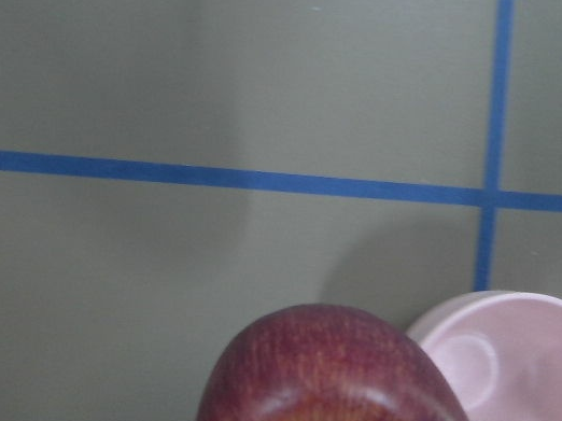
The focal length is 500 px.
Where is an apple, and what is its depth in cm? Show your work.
Position in the image: (309, 366)
Edge pixels: (214, 366), (435, 366)
Span in pixels = 435 - 214 = 221 px
Physical span ~ 7.0 cm
Depth = focal length * physical span / span in pixels = 500 * 7.0 / 221 = 15.8 cm
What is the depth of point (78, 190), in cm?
25.2
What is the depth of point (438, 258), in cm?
28.0
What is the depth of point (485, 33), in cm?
28.1
